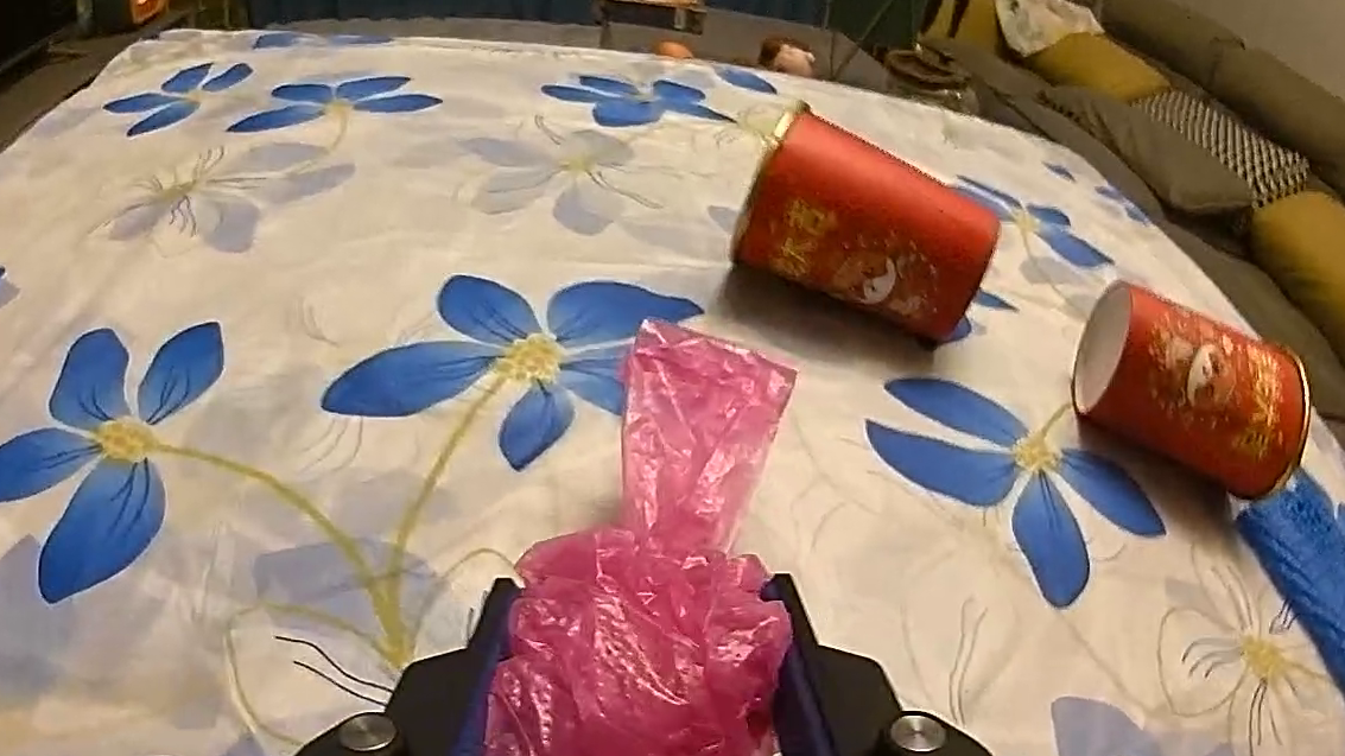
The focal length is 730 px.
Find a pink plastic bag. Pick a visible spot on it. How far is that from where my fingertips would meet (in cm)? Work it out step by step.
Where the fingertips would meet: at (641, 610), depth ≈ 13.1 cm
Pink plastic bag: at (641, 699), depth ≈ 9.3 cm
Ahead = object depth − fingertip depth = 9.3 − 13.1 = -3.8 cm
Right of the fingertips ≈ 0.0 cm
Down from the fingertips ≈ 0.3 cm
Straight-line distance = √(ahead² + right² + down²) = √((-3.8)² + 0.0² + 0.3²) = 3.8 cm
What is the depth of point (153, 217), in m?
0.24
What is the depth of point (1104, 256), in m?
0.36
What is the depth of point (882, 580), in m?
0.17
